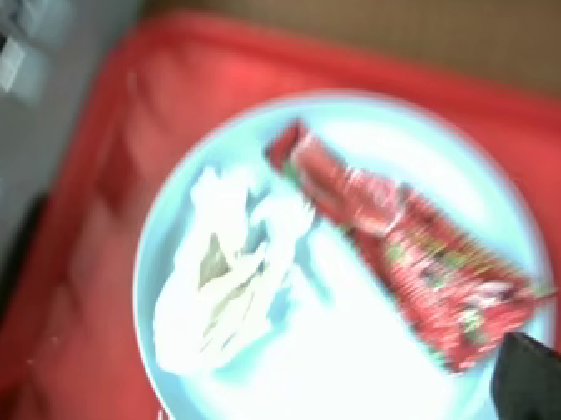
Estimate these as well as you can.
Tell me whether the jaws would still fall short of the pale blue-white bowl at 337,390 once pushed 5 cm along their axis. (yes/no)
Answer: yes
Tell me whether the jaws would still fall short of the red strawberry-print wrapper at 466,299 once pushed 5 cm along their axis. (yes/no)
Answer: yes
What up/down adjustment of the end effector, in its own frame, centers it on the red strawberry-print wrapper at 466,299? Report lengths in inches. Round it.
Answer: 3 in down
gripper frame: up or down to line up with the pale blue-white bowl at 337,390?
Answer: down
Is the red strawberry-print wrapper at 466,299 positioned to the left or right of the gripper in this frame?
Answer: right
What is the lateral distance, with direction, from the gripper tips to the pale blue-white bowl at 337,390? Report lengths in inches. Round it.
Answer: 2 in to the right
